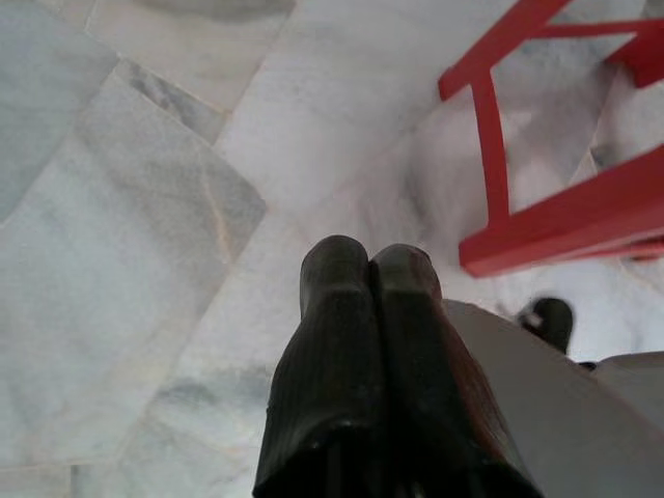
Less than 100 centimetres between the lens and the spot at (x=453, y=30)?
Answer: Yes
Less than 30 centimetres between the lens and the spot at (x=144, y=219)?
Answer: No
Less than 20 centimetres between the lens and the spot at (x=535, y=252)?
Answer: No
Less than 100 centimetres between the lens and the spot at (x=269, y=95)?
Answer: Yes
